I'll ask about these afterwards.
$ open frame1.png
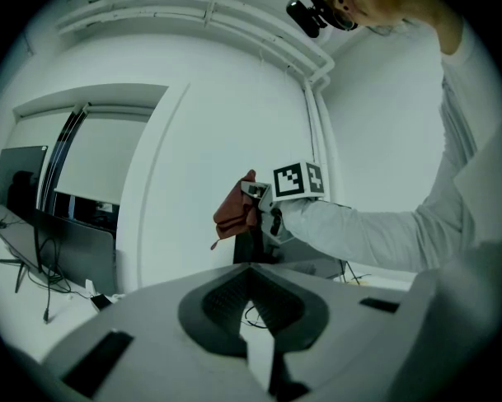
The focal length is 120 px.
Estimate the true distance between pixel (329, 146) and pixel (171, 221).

1306 mm

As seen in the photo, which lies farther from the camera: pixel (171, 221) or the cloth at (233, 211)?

pixel (171, 221)

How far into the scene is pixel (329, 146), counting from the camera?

984 mm

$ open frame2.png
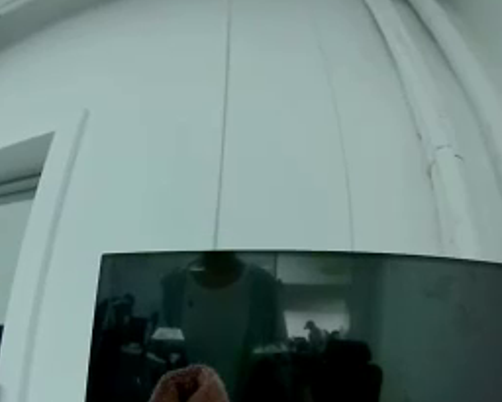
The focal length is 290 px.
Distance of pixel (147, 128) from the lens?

902 mm

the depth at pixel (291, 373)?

318 mm

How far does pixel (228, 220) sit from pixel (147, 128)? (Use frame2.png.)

413 mm

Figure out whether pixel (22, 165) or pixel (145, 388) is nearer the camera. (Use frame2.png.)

pixel (145, 388)

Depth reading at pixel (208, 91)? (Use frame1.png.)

599 mm

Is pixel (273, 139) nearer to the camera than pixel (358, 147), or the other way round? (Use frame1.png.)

pixel (273, 139)

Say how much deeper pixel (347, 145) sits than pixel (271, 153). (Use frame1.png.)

284 mm

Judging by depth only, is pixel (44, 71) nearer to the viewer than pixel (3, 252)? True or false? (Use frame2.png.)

false

